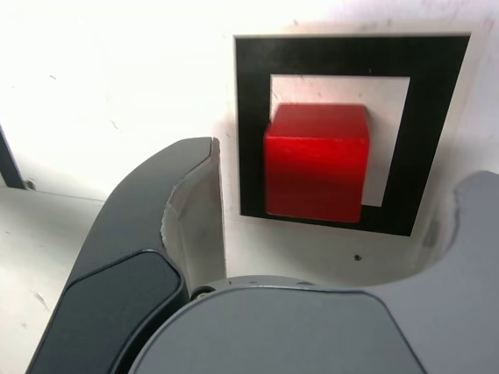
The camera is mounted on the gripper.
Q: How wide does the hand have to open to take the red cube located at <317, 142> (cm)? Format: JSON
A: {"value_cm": 4.0}
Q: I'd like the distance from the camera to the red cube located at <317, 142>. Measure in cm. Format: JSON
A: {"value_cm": 13.5}
